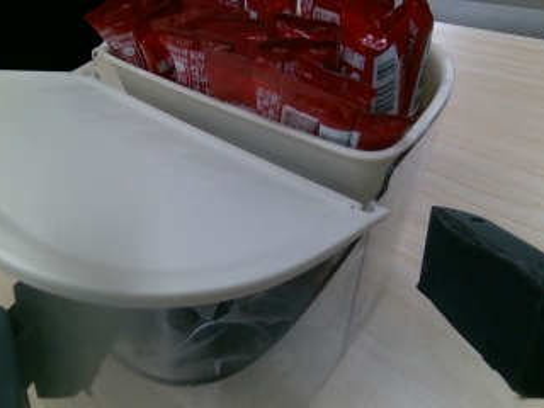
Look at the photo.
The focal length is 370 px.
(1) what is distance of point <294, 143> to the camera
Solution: 118 mm
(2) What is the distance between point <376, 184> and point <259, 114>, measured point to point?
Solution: 46 mm
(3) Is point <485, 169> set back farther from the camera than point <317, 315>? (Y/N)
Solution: Y
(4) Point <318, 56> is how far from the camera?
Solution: 125 mm
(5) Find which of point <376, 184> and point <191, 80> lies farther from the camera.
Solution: Point <191, 80>
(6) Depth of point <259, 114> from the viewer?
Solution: 126 mm
